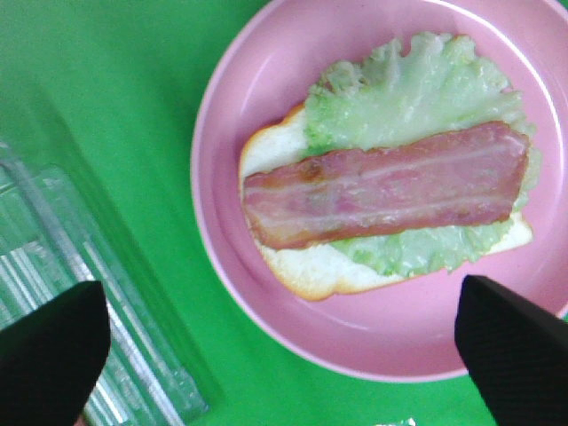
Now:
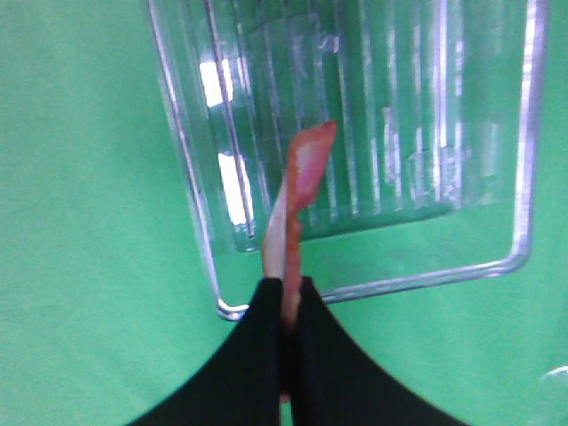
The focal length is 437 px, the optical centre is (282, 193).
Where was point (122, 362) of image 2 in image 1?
out of view
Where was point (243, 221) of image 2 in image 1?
out of view
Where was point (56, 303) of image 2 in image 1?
out of view
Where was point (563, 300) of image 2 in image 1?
out of view
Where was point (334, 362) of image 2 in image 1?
on the gripper
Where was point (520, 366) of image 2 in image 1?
out of view
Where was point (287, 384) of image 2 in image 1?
on the gripper
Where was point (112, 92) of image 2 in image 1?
out of view
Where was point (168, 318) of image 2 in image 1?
out of view
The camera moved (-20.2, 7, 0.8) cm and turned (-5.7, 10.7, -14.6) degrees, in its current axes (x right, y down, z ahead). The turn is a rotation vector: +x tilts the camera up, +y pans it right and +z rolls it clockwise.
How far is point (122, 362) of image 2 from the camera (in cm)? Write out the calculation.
In image 1: out of view, so can't triangulate
Estimated depth ≈ 25.9 cm
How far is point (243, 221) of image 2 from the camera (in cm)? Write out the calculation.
In image 1: out of view, so can't triangulate
Estimated depth ≈ 24.3 cm
